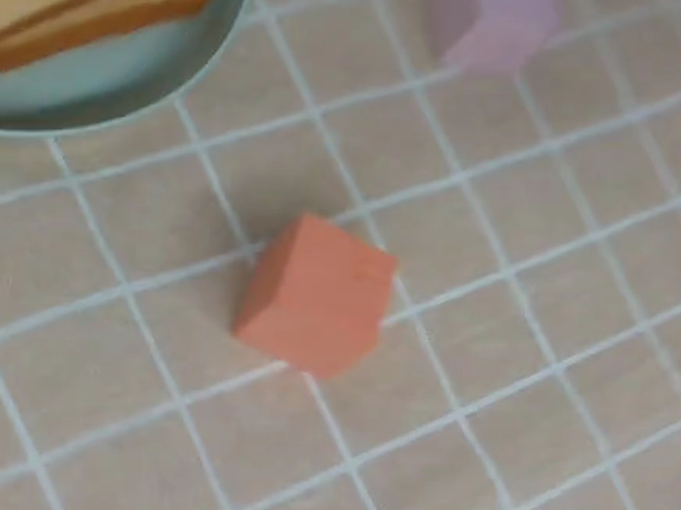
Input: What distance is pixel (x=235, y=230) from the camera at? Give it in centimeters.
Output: about 46.6 cm
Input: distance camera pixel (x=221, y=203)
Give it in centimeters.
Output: about 46.7 cm
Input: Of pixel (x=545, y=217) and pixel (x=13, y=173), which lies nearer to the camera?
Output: pixel (x=13, y=173)
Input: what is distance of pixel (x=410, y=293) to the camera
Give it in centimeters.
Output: about 48.9 cm
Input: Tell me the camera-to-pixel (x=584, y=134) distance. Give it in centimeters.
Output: about 55.4 cm
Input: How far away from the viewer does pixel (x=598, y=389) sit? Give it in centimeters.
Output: about 51.3 cm
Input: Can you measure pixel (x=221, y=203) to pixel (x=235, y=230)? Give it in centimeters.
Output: about 1.0 cm
